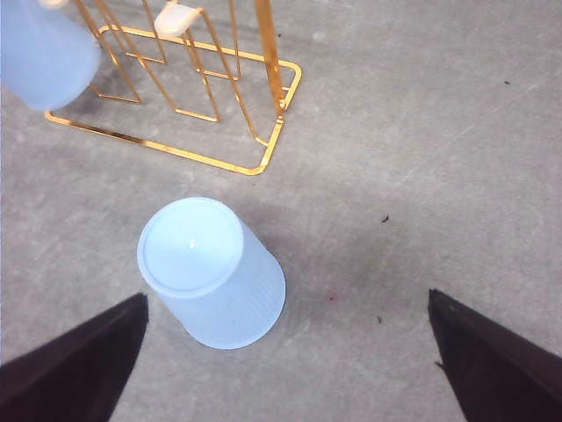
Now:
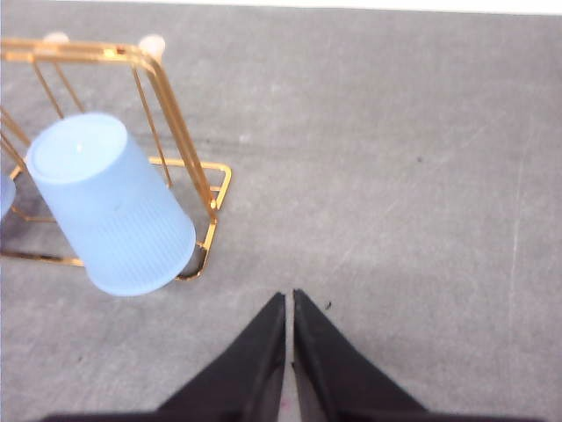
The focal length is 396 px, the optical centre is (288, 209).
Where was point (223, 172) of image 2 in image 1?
[293, 71]
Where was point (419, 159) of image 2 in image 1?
[506, 82]
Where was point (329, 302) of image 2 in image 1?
[387, 216]
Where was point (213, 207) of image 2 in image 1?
[282, 106]
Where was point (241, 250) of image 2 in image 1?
[304, 153]
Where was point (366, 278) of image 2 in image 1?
[428, 198]
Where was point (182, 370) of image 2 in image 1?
hidden
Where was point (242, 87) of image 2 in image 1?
out of view
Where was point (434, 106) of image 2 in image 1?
[533, 24]
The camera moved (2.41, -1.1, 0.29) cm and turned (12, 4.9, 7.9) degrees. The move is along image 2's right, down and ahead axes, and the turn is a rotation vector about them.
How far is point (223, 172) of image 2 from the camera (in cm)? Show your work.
In image 1: (293, 71)
Lens distortion: small
Corrected for the turn = (293, 71) rotated by (-12, -4.9, -7.9) degrees = (247, 161)
Parallax in x = 247 - 223 = 24 px
Pixels from centre = 247 - 288 = -41 px
Depth = (focal length * move right - pixels from centre * move ahead) / parallax = (396 * 2.41 - (-41) * 0.29) / 24 = (954.36 - (-11.89)) / 24 = 966.25 / 24 = 40.3 cm
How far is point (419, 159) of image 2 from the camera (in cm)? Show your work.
In image 1: (506, 82)
Lens distortion: small
Corrected for the turn = (506, 82) rotated by (-12, -4.9, -7.9) degrees = (442, 148)
Parallax in x = 442 - 419 = 23 px
Pixels from centre = 442 - 288 = 154 px
Depth = (focal length * move right - pixels from centre * move ahead) / parallax = (396 * 2.41 - 154 * 0.29) / 23 = (954.36 - 44.66) / 23 = 909.7 / 23 = 39.6 cm
